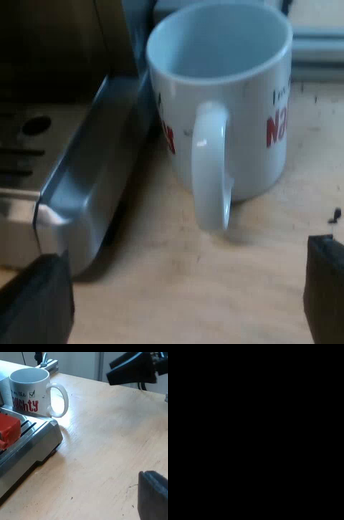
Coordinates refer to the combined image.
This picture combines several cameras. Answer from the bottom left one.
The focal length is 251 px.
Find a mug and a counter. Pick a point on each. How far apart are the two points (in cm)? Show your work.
Mug: at (32, 393), depth ≈ 47.9 cm
Counter: at (110, 455), depth ≈ 44.0 cm
Gap across the image ≈ 18.2 cm
Depth gap = 47.9 - 44.0 = 3.9 cm
Total distance = √(gap across the image² + depth gap²) = √(18.2² + 3.9²) = 18.6 cm
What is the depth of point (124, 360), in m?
0.416
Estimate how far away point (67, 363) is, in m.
1.422
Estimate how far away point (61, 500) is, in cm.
36.3
